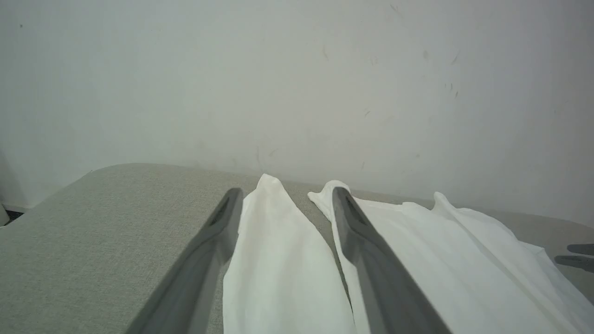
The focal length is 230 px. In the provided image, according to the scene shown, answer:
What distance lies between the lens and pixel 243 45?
47.5 centimetres

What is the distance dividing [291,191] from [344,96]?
0.263 metres

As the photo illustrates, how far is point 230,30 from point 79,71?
380 millimetres

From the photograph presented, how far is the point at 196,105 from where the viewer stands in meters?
0.541

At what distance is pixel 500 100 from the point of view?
50.1 cm

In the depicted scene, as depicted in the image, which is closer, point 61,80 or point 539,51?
point 539,51

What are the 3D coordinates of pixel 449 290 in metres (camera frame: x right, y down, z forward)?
(0.172, 0.127, 0.248)

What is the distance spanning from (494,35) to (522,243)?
41.2 centimetres

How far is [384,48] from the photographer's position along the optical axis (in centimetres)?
46.5

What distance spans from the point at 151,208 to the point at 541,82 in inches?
31.94

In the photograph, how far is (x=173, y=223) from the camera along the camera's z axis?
0.295 m

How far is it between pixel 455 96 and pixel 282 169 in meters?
0.446

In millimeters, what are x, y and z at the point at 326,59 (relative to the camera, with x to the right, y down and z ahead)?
(65, -253, 481)

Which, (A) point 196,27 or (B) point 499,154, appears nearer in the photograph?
(A) point 196,27

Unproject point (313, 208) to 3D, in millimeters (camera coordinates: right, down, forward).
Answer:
(27, 49, 367)

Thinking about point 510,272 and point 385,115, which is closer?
point 510,272

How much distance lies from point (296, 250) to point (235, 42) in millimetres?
442

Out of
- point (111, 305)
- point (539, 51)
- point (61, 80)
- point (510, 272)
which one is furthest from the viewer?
point (61, 80)

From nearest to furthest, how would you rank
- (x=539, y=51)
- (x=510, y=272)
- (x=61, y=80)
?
1. (x=510, y=272)
2. (x=539, y=51)
3. (x=61, y=80)

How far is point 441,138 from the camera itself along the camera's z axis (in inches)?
21.76

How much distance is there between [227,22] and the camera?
455 millimetres

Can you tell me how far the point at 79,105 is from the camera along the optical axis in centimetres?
54.7

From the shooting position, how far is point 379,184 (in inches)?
24.63
